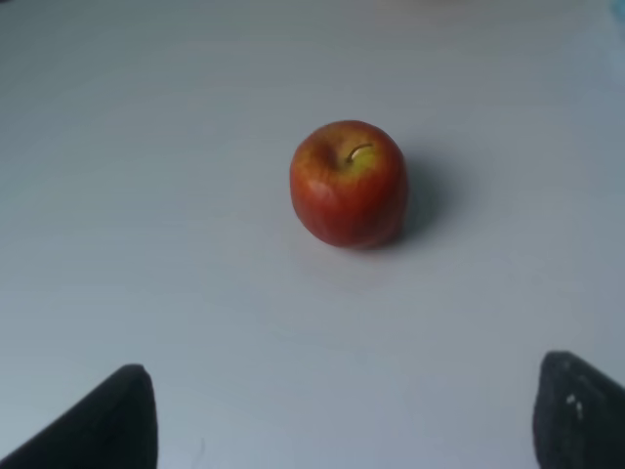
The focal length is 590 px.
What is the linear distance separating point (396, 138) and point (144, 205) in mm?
205

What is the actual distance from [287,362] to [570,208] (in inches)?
8.97

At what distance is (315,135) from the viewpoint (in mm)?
394

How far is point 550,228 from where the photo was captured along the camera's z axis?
420 millimetres

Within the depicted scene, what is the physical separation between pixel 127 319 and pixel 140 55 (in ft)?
0.860

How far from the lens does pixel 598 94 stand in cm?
47.6

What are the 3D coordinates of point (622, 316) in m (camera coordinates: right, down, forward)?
(0.199, 0.054, 0.385)

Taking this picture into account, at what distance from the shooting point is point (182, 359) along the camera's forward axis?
39.6 centimetres

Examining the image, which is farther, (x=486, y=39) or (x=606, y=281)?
(x=486, y=39)

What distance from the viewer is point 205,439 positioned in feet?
1.207

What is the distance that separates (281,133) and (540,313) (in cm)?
23.9

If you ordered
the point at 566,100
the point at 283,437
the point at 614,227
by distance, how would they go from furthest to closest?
the point at 566,100 > the point at 614,227 > the point at 283,437

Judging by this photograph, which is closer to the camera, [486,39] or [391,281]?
[391,281]

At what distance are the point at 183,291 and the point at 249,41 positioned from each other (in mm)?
250

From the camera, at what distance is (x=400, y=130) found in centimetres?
47.6

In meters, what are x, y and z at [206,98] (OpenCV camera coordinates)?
(-0.090, -0.115, 0.513)

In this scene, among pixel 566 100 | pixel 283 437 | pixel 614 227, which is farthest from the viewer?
pixel 566 100

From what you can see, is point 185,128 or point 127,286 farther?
point 185,128

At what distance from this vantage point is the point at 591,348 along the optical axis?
1.233 feet

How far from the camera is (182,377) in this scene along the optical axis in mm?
389

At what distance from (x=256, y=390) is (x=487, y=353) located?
149 millimetres

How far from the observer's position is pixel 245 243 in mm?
436

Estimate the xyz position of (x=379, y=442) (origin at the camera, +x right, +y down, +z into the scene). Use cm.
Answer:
(4.1, 12.6, 35.7)
